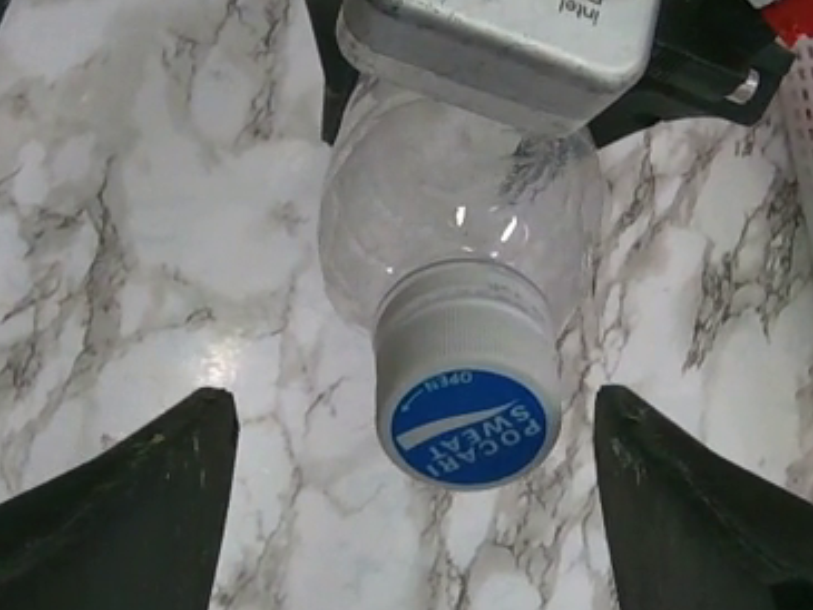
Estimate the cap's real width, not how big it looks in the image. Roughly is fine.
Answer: About 3 centimetres
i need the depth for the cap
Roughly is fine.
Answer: About 13 centimetres
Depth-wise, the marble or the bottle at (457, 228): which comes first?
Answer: The bottle
